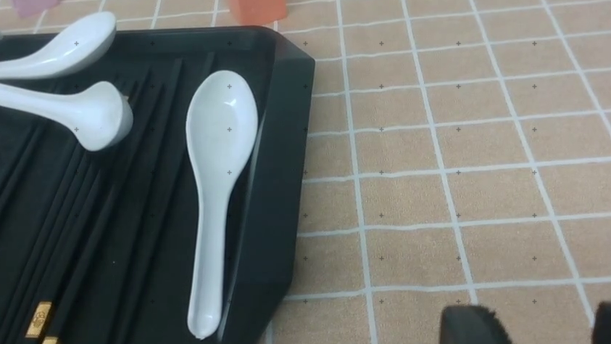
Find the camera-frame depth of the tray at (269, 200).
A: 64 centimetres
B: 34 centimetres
B

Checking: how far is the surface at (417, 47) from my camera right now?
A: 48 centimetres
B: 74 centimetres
A

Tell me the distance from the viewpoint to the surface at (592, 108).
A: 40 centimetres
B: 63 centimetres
A

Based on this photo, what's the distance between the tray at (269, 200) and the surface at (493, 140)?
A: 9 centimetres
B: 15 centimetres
B

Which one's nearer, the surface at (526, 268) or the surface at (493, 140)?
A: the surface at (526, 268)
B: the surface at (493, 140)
A

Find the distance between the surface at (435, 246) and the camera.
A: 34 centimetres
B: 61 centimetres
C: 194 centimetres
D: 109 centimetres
A

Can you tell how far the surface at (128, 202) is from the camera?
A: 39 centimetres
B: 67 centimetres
A

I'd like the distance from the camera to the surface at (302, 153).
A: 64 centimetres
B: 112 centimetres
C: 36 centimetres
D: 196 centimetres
C

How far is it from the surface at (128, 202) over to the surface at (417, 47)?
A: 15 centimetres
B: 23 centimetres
B

